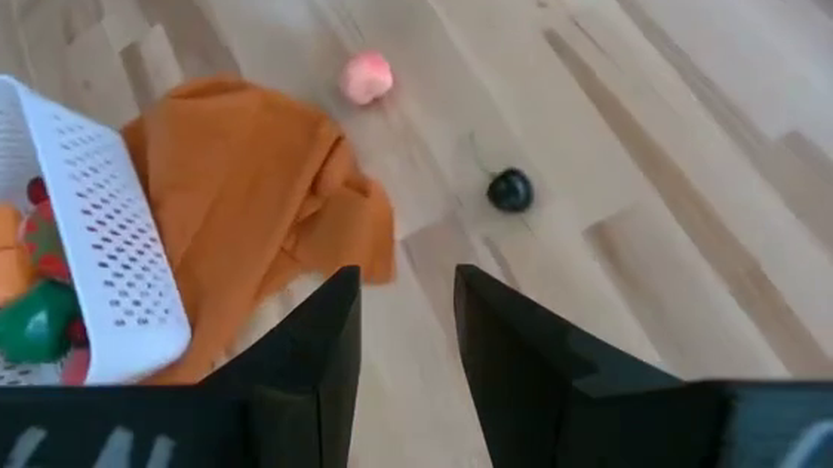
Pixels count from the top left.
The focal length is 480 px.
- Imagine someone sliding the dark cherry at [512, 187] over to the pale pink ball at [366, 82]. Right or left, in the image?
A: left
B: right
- A
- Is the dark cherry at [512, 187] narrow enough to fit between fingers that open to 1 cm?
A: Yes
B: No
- B
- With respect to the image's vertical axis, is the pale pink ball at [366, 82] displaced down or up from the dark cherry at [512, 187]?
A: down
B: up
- B
